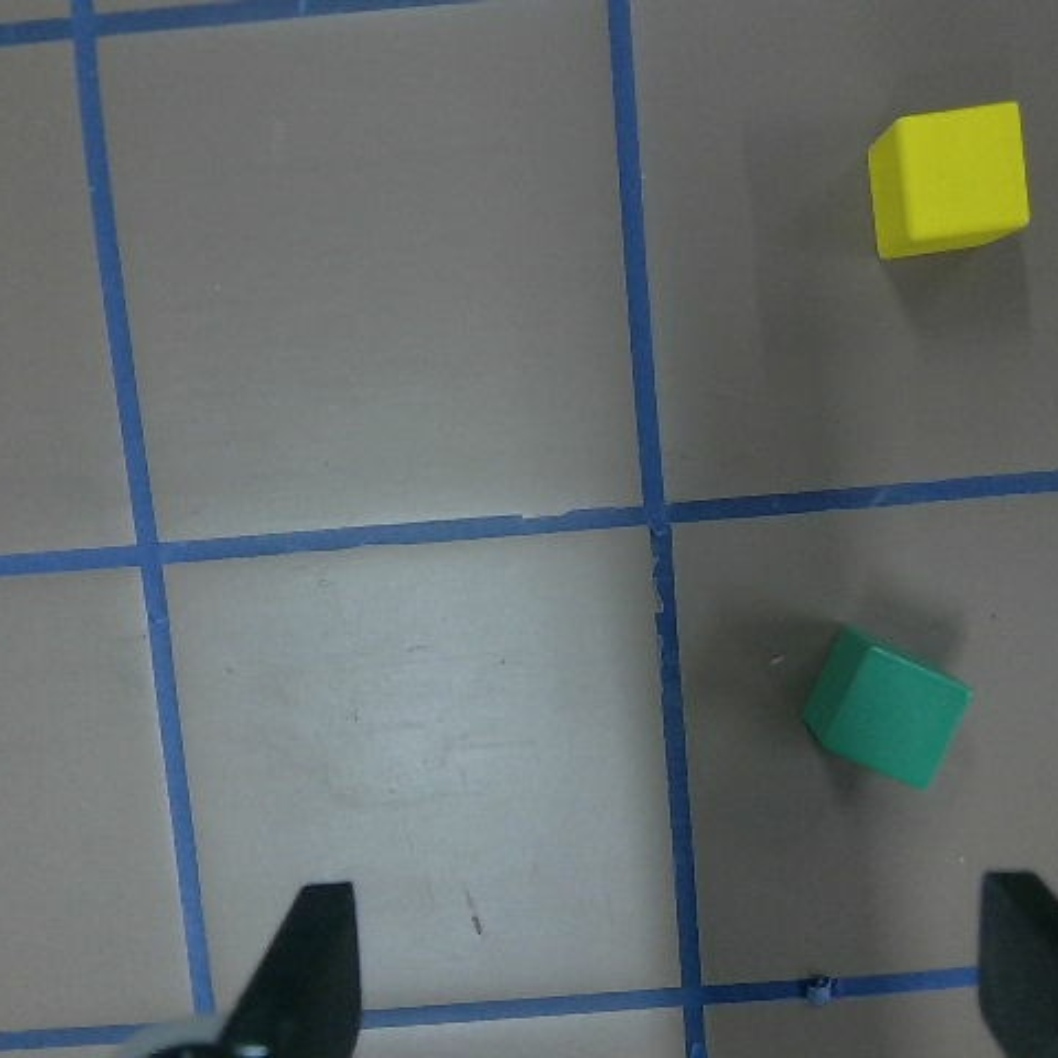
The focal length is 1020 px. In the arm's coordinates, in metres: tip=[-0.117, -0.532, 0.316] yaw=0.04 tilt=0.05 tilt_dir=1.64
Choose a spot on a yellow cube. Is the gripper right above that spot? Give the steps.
Yellow cube: at (951, 166)
Where the gripper would land: (614, 612)
Gap right in the image: about 0.140 m
Gap up in the image: about 0.188 m
Image right, in the arm's axes = (cos(yaw), sin(yaw)) = (cos(0.04), sin(0.04)) = (0.999, 0.040)
Image up, in the arm's axes = (-sin(yaw), cos(yaw)) = (-0.040, 0.999)
Move = gap right * image right + gap up * image up = 0.140 * (0.999, 0.040) + 0.188 * (-0.040, 0.999) = (0.132, 0.193) m
New position = tip + move = (-0.117, -0.532) + (0.132, 0.193) = (0.015, -0.339) m
Distance to move = sqrt(0.132^2 + 0.193^2) = 0.234 m
Lined up (within 0.02 m)? 0.234 >= 0.02, so no
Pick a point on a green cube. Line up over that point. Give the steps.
Green cube: at (880, 706)
Where the gripper would land: (614, 612)
Gap right in the image: about 0.112 m
Gap up in the image: about -0.036 m
Image right, in the arm's axes = (cos(yaw), sin(yaw)) = (cos(0.04), sin(0.04)) = (0.999, 0.040)
Image up, in the arm's axes = (-sin(yaw), cos(yaw)) = (-0.040, 0.999)
Move = gap right * image right + gap up * image up = 0.112 * (0.999, 0.040) + (-0.036) * (-0.040, 0.999) = (0.113, -0.031) m
New position = tip + move = (-0.117, -0.532) + (0.113, -0.031) = (-0.004, -0.563) m
Distance to move = sqrt(0.113^2 + (-0.031)^2) = 0.117 m
Lined up before the move (within 0.02 m)? 0.117 >= 0.02, so no
